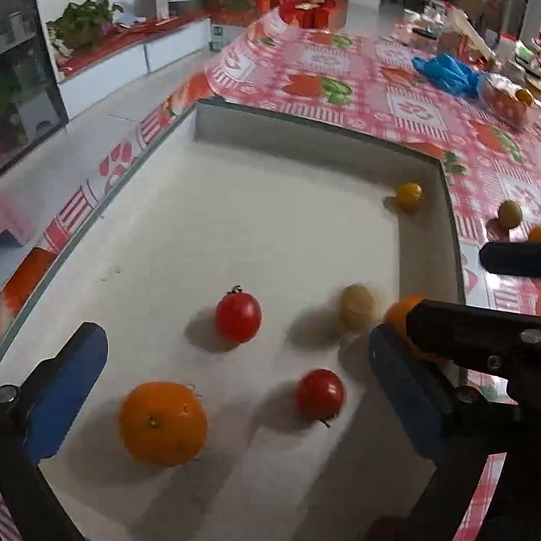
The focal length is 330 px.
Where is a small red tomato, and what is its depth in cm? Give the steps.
Pixel: (238, 313)
Endpoints: (223, 335), (254, 297)
Size in pixels = sqrt((254 - 223)^2 + (335 - 297)^2) = 49 px
Actual size ≈ 2.4 cm
Distance = focal length * actual size / size in pixels = 330 * 2.4 / 49 = 16.2 cm
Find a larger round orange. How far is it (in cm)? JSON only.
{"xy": [161, 416], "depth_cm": 10.7}
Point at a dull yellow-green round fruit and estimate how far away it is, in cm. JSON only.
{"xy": [511, 216], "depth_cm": 20.5}
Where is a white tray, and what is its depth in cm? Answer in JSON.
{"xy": [270, 203], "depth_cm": 22.9}
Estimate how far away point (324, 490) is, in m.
0.11
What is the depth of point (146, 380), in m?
0.15
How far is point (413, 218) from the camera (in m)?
0.22
